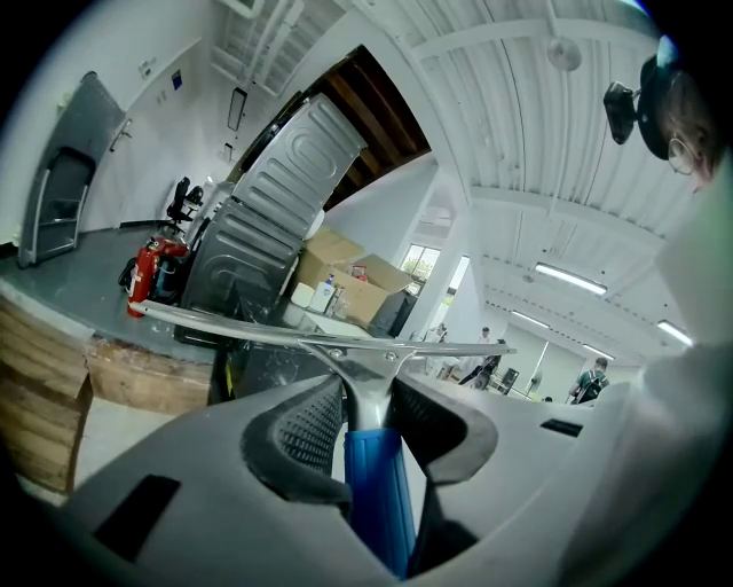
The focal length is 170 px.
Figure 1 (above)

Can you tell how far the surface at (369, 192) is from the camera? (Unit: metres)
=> 2.41
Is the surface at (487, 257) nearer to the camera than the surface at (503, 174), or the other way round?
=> surface at (503, 174)
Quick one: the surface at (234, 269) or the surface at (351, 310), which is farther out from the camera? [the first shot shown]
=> surface at (351, 310)
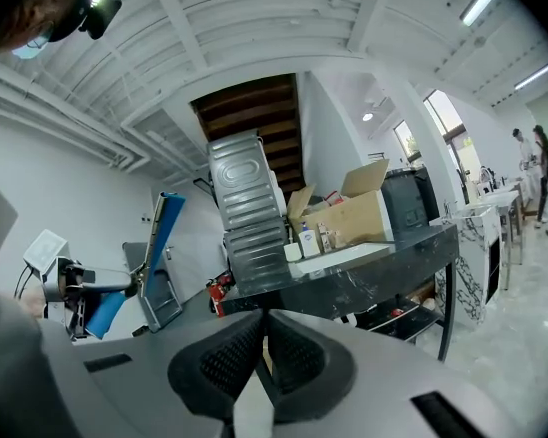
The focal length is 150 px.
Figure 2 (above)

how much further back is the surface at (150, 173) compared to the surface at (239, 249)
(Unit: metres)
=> 1.12
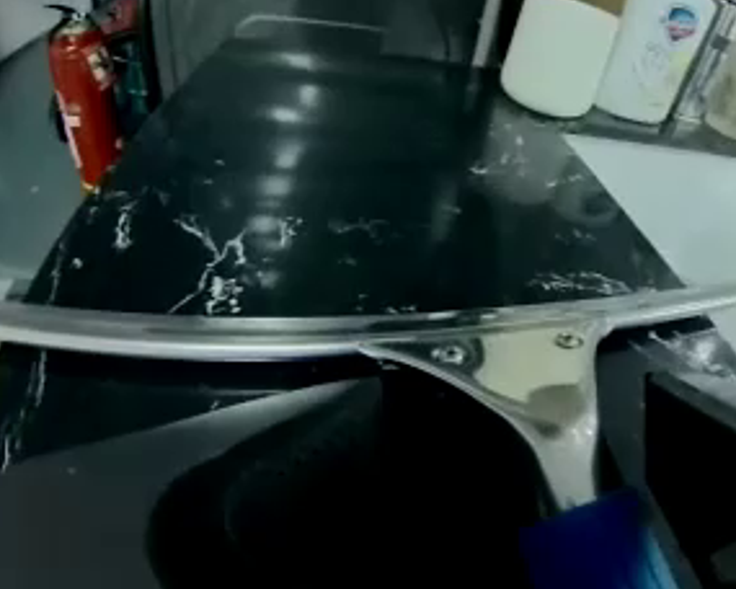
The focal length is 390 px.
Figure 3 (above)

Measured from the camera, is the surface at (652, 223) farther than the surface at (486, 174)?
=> Yes
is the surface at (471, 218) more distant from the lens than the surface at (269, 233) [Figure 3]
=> No
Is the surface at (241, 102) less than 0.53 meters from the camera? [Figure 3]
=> Yes
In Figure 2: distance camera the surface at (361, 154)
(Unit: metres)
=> 1.30
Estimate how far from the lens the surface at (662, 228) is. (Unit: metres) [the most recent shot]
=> 0.21
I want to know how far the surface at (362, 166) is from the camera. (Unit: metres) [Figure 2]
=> 1.30
